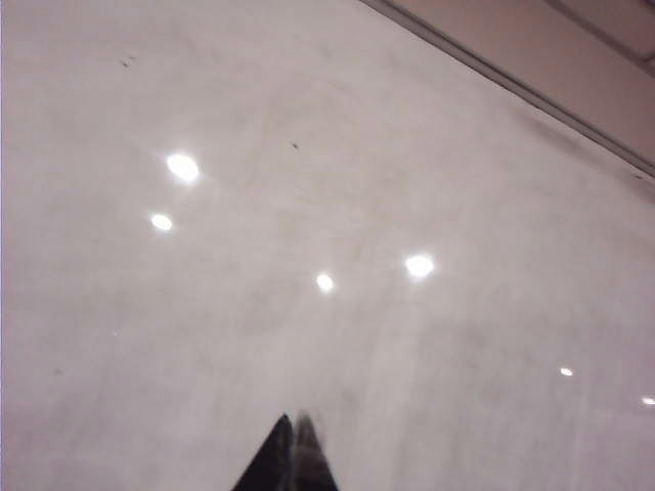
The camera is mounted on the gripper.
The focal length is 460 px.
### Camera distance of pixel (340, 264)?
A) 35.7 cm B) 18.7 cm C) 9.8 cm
A

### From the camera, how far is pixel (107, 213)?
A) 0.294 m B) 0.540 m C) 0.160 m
A

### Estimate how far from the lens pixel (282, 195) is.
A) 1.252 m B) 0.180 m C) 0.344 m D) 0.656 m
C

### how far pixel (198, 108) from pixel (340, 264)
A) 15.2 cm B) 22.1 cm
A

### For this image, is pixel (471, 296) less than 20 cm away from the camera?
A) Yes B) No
B

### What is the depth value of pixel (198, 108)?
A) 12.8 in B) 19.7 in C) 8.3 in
A

